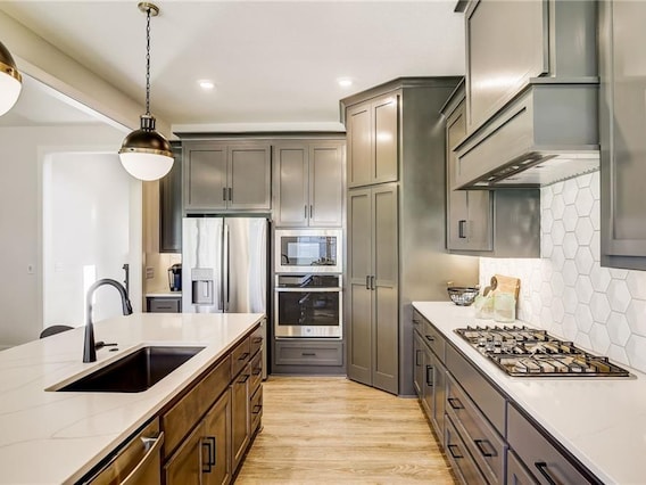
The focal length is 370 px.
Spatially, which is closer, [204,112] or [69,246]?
[204,112]

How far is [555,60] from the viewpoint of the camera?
123 centimetres

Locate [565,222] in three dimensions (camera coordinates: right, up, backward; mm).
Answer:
(1345, 110, -2021)

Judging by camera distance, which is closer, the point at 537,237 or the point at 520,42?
the point at 520,42

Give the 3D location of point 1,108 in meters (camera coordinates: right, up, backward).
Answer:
(-1.17, 0.49, -1.41)

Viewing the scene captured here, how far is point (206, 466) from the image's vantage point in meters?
1.71

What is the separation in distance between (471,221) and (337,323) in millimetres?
1936

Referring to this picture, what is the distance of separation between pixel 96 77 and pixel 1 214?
8.28 feet

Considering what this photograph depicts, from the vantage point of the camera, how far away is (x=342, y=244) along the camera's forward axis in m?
4.07

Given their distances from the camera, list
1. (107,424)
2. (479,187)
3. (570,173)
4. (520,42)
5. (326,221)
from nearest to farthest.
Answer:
1. (107,424)
2. (520,42)
3. (570,173)
4. (479,187)
5. (326,221)

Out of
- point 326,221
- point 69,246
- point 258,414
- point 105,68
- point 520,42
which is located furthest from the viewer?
point 69,246

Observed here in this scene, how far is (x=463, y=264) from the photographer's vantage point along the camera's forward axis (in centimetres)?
337

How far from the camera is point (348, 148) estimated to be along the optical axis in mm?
3879

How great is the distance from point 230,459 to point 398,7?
2820mm

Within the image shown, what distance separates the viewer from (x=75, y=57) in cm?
303

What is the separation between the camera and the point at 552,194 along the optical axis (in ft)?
7.10

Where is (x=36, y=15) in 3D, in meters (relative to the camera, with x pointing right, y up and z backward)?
(-1.84, 1.46, -2.48)

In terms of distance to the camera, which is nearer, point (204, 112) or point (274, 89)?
point (274, 89)

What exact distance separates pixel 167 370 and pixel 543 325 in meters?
2.20

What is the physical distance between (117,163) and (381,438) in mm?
5335

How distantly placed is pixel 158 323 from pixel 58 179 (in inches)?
155

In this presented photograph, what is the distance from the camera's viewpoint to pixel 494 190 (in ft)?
7.88

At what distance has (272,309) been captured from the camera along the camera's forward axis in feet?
13.5
